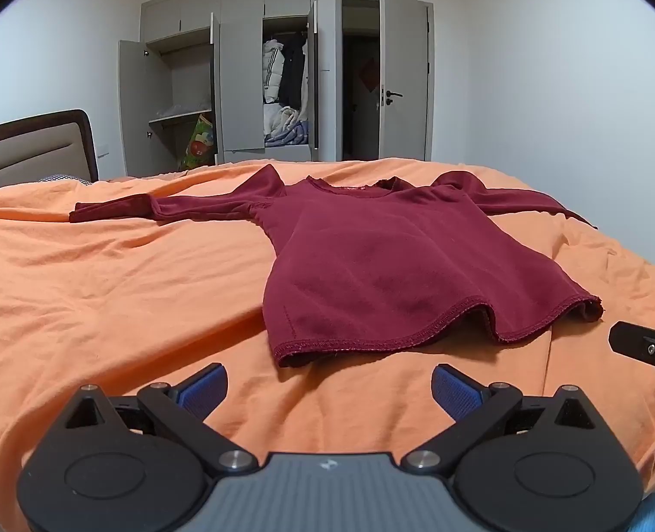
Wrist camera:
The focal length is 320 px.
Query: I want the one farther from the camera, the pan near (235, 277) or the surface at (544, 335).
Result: I don't see a pan.
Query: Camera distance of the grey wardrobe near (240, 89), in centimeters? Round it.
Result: 265 centimetres
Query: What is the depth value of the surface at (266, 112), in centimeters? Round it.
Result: 280 centimetres
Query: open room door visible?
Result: Yes
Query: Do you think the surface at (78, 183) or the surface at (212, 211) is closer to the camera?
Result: The surface at (212, 211)
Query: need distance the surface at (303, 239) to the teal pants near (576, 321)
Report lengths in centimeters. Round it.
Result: I can't see the teal pants here.
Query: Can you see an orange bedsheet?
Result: Yes
